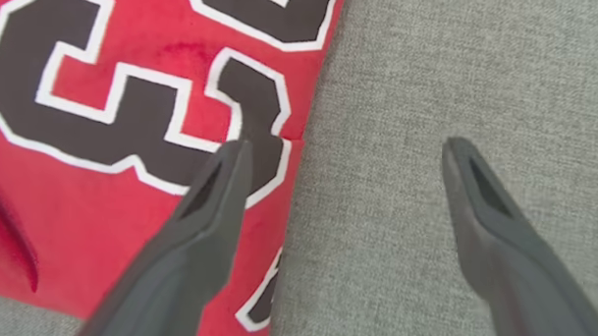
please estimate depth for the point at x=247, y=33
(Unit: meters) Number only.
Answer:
0.119
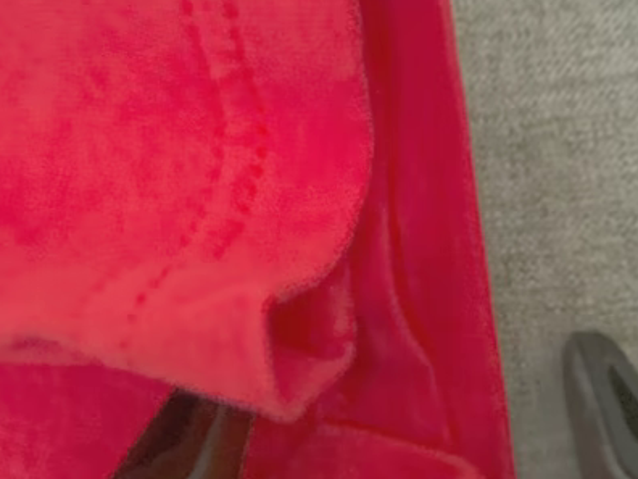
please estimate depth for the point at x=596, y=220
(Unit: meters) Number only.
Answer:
0.093
